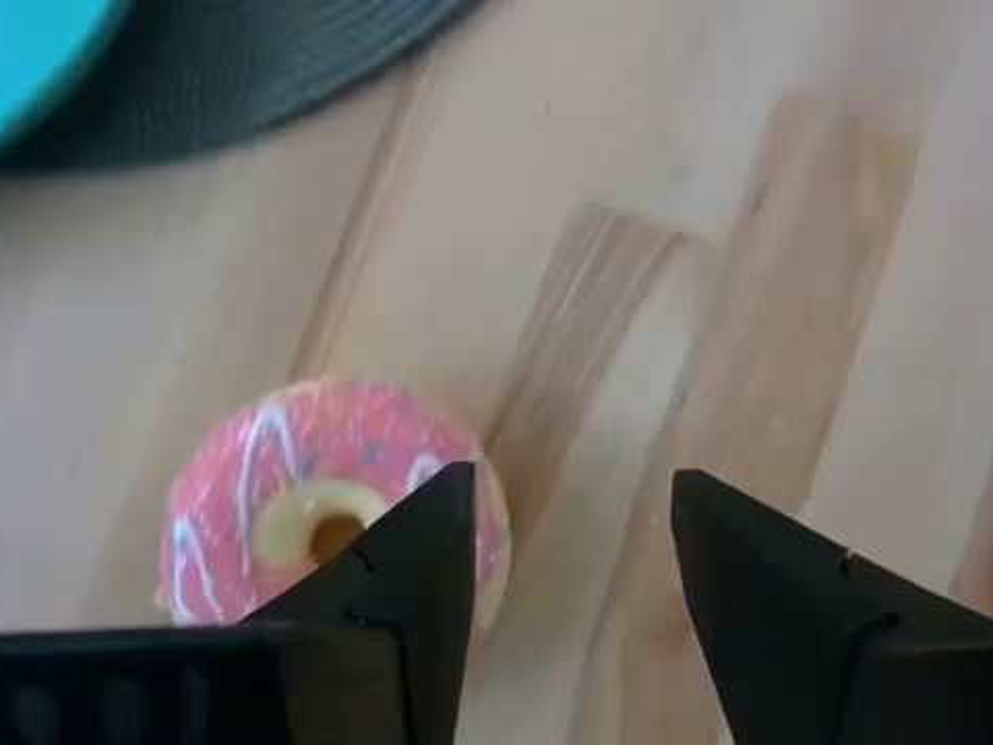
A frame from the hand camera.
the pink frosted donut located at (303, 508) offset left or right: Left 2.4 inches.
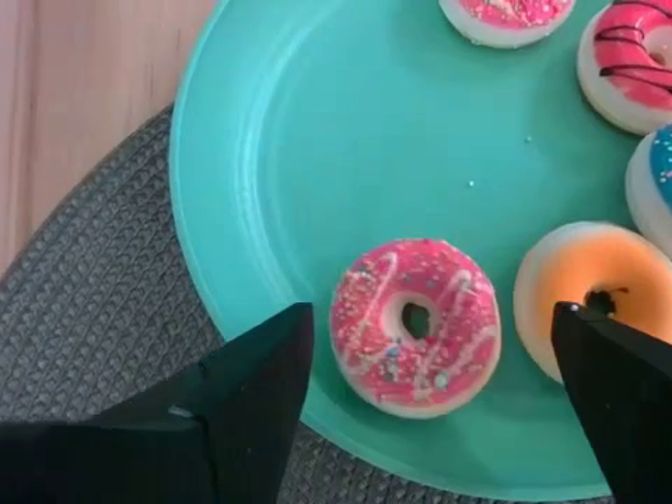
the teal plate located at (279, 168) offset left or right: Left 2.0 inches.
